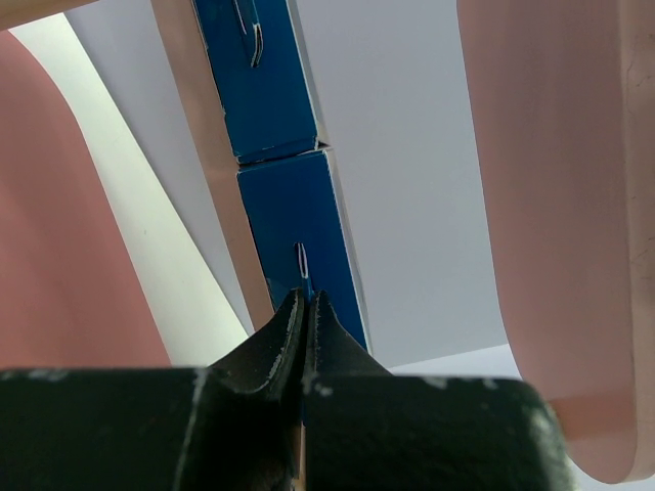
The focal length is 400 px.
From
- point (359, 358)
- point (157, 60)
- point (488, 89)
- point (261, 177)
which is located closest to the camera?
point (359, 358)

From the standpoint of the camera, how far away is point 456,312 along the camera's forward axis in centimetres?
72.7

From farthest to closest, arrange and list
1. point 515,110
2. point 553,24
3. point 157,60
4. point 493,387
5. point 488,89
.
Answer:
point 157,60 → point 488,89 → point 515,110 → point 553,24 → point 493,387

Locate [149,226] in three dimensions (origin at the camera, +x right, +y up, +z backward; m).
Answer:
(-0.204, 0.027, -0.467)

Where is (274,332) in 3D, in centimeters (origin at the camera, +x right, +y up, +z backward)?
(-1.2, -2.0, -9.9)

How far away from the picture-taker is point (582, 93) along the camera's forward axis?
0.176 meters

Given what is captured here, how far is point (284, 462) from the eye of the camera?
0.069 m

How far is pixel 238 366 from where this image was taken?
7.7 cm

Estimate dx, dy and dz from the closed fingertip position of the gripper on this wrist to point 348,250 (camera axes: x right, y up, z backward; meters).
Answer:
(0.014, 0.017, -0.014)

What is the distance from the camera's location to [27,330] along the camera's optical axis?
9.42 inches

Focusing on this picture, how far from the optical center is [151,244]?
1.511 feet

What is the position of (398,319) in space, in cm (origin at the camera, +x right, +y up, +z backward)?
(13.3, -12.6, -73.0)

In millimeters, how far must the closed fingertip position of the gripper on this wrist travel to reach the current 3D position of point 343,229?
30

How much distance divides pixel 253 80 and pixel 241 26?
0.018 meters

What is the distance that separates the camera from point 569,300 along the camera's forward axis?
0.232m

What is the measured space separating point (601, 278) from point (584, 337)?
0.047 m

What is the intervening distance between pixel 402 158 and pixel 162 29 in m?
0.418

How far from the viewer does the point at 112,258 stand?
0.337 metres

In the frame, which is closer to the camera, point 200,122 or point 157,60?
point 200,122

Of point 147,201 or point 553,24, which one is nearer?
point 553,24

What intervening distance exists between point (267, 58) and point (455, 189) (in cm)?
47.0

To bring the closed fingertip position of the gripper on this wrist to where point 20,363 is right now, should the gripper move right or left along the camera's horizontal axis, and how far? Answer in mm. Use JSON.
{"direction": "left", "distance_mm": 171}

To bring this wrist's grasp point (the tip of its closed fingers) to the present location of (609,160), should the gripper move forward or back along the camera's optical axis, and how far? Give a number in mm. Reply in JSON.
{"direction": "forward", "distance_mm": 19}

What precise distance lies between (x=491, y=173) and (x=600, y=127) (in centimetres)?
14.4

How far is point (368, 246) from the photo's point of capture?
0.622m

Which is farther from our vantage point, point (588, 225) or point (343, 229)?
point (588, 225)
